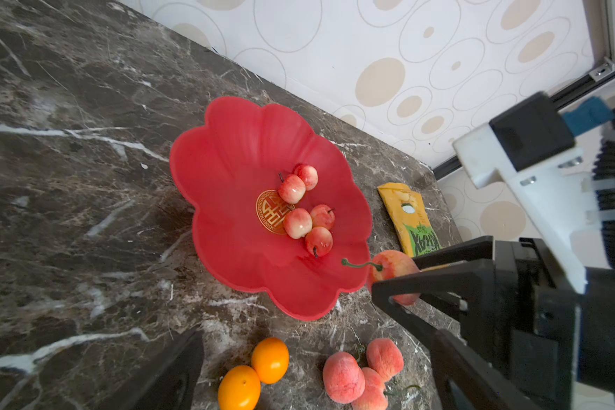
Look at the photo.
The pink fruit near (343, 373) relative to the end effector axis, up/down, as seen from the wrist camera? Use inches. Format: JSON Use signs: + is down. -> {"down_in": 6}
Determine the axial distance between the fingertips and the pink fruit near (343, 373). Use inches. Format: JSON -> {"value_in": 3}
How far is it, along the gripper's heading, from the fingertips to the red fruit bowl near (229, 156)? Use inches. Format: JSON -> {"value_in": 8}
Relative to the gripper's current aim, how far over and up or down is the red fruit bowl? Use inches. Format: JSON Count right and down as positive. -> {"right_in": -4, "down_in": -1}
Please report the left/right offset of the snack bag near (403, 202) from the gripper. Use inches. Format: JSON Use signs: + is right. -> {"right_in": 7}
What advance is still needed to bring the fingertips level with the snack bag? Use inches. Format: JSON -> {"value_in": 15}
Which way should I jog the tool to line it up with the pink fruit near (343, 373), left or right? Format: JSON -> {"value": "right"}
